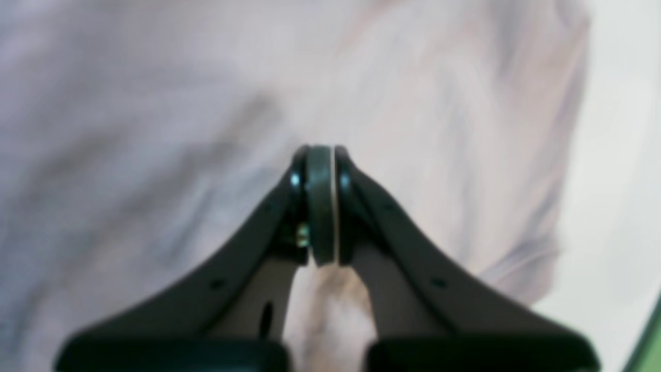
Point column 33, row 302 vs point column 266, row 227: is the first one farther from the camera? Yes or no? Yes
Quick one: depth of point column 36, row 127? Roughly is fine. 5 inches
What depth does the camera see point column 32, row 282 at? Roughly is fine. 5 inches
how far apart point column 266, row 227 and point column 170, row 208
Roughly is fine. 3 inches
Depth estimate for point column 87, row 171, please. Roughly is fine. 5 inches
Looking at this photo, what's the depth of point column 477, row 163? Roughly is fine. 6 inches
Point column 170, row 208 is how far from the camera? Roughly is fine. 5 inches
